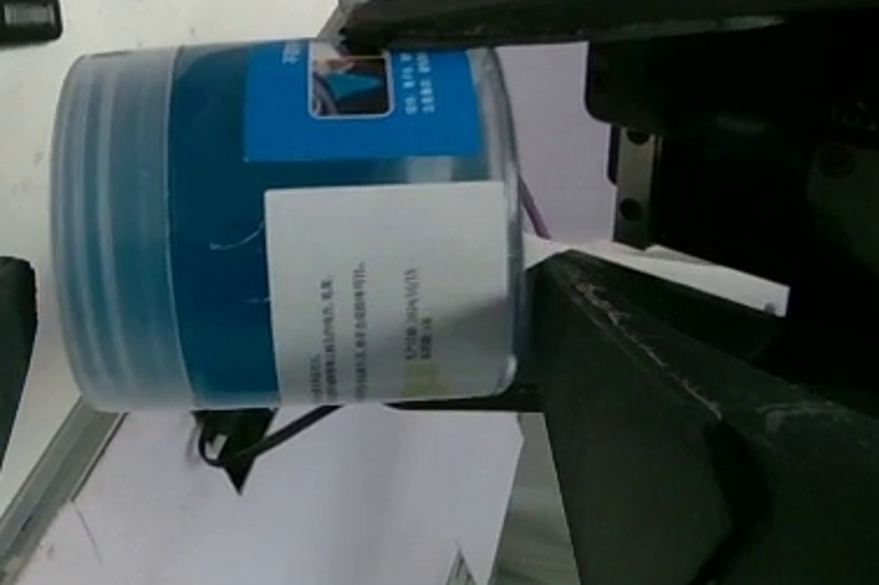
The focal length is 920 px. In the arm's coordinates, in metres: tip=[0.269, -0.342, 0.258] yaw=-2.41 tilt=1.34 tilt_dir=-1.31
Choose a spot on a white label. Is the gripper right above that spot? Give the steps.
White label: at (392, 308)
Where the gripper would land: (278, 279)
Error right in the picture ≈ -0.002 m
Error up in the picture ≈ -0.005 m
Picture right, in the arm's axes = (cos(yaw), sin(yaw)) = (cos(-2.41), sin(-2.41)) = (-0.744, -0.668)
Picture up, in the arm's axes = (-sin(yaw), cos(yaw)) = (0.668, -0.744)
Move = error right × picture right + error up × picture up = -0.002 × (-0.744, -0.668) + (-0.005) × (0.668, -0.744) = (-0.002, 0.005) m
Goal = tip + move = (0.269, -0.342) + (-0.002, 0.005) = (0.267, -0.337) m
Length of the move = √((-0.002)² + 0.005²) = 0.005 m
Lined up (within 0.02 m)? 0.005 < 0.02, so yes
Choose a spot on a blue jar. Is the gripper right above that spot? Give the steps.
Blue jar: at (290, 220)
Where the gripper would land: (278, 279)
Error right in the picture ≈ -0.013 m
Error up in the picture ≈ 0.008 m
Picture right, in the arm's axes = (cos(yaw), sin(yaw)) = (cos(-2.41), sin(-2.41)) = (-0.744, -0.668)
Picture up, in the arm's axes = (-sin(yaw), cos(yaw)) = (0.668, -0.744)
Move = error right × picture right + error up × picture up = -0.013 × (-0.744, -0.668) + 0.008 × (0.668, -0.744) = (0.015, 0.003) m
Goal = tip + move = (0.269, -0.342) + (0.015, 0.003) = (0.284, -0.339) m
Length of the move = √(0.015² + 0.003²) = 0.015 m
Lined up (within 0.02 m)? 0.015 < 0.02, so yes
